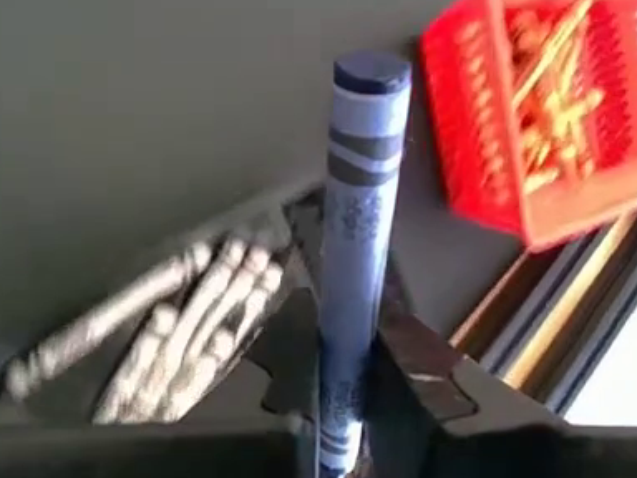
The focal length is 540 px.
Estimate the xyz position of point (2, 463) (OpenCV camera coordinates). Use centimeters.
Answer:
(-2.2, 1.5, 3.6)

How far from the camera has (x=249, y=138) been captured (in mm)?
221

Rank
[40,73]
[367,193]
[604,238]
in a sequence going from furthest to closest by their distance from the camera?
1. [604,238]
2. [40,73]
3. [367,193]

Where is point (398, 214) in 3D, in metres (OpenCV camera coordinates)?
(0.038, -0.012, 0.262)

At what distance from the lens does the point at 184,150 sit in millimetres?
208

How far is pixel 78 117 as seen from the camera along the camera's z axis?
0.615ft

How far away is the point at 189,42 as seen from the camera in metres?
0.207

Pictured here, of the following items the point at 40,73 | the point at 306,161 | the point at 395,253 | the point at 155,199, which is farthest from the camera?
the point at 395,253

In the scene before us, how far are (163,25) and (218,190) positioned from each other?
0.216ft

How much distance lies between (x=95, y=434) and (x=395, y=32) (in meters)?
0.252

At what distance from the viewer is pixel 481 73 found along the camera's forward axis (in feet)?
0.748

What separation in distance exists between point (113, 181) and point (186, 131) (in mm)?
34

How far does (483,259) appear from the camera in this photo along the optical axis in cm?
29.2

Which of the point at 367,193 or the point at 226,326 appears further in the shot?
the point at 226,326

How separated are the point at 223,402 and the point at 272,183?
165 mm

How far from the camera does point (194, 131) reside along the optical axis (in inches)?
8.25

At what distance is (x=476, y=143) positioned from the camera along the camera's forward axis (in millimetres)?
243

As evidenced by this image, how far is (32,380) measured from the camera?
0.184m

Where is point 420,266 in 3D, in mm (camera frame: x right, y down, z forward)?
(50, 13, 270)

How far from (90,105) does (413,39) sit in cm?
15.6

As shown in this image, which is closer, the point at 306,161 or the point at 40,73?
the point at 40,73

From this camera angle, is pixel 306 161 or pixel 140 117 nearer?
pixel 140 117

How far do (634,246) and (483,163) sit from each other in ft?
0.560
